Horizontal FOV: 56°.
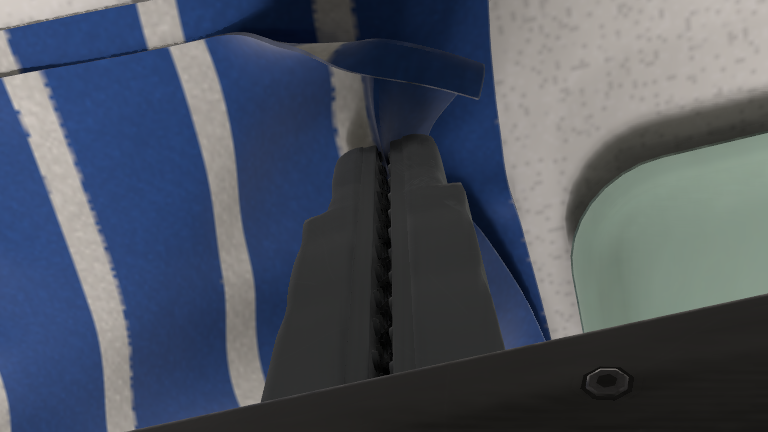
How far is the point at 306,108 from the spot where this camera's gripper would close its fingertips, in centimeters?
3.2

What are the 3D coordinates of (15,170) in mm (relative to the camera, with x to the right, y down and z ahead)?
(-112, -14, 217)

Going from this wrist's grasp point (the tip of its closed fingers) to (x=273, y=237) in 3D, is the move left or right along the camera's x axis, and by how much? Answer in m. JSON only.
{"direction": "left", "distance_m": 0.035}

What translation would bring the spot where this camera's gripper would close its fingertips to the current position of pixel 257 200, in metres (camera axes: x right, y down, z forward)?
(-0.039, 0.004, 0.021)

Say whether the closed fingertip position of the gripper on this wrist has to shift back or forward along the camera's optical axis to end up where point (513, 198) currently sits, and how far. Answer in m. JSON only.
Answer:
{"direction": "forward", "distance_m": 0.034}

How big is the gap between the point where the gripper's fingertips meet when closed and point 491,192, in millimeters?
42

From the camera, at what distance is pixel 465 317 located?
10.1 cm

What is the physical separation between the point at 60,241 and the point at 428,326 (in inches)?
6.51

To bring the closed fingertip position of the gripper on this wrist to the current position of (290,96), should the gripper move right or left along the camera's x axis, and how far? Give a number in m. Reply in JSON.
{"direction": "left", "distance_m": 0.029}

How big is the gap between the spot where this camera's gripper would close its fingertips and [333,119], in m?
0.023

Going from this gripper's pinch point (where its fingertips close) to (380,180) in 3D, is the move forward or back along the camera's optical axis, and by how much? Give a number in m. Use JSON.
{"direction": "back", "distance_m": 0.022}

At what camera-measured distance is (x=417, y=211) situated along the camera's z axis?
5.37 inches

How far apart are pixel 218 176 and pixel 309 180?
3.5cm

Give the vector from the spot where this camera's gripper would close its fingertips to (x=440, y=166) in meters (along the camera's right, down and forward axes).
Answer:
(0.010, -0.003, -0.022)

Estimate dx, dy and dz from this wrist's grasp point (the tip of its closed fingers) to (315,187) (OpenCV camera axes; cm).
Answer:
(-2.2, 0.0, 1.0)

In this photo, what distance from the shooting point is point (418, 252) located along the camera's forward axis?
12.1 centimetres

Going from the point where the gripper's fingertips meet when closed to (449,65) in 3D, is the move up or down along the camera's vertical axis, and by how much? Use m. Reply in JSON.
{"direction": "up", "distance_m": 0.027}

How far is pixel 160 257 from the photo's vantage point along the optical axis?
22.5 centimetres

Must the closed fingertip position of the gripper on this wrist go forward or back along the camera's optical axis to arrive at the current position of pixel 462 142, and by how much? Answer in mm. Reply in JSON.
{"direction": "forward", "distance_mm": 26}

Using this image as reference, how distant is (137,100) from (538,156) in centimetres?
11.9
